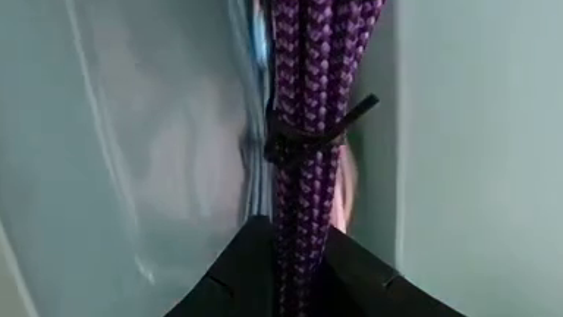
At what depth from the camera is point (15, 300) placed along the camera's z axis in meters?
0.253

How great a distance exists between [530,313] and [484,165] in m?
0.107

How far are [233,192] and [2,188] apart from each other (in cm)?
11.5

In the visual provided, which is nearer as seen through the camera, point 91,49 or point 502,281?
point 91,49

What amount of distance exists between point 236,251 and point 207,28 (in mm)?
149

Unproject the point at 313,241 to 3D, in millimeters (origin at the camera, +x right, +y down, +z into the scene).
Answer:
(5, 15, 86)

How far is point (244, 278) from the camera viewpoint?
0.074 m

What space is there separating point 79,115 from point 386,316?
194 millimetres

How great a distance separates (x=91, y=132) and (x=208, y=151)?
57 millimetres

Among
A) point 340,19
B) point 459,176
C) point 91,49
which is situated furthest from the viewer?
point 459,176

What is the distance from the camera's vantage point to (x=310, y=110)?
7.5 cm

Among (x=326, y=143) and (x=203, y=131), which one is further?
(x=203, y=131)

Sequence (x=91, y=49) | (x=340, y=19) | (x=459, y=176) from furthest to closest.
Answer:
(x=459, y=176) → (x=91, y=49) → (x=340, y=19)

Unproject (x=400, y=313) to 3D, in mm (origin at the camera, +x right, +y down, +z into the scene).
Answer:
(16, 21, 65)

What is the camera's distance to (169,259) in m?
0.252

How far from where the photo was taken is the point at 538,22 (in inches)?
8.90

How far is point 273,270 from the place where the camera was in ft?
0.266

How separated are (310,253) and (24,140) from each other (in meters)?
0.188

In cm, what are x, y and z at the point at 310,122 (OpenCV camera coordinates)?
(0.4, -0.6, 7.6)

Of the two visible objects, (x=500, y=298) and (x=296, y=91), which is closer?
(x=296, y=91)

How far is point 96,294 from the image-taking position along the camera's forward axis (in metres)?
0.255

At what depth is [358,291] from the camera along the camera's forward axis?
7.0 centimetres

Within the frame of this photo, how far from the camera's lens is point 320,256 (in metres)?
0.084
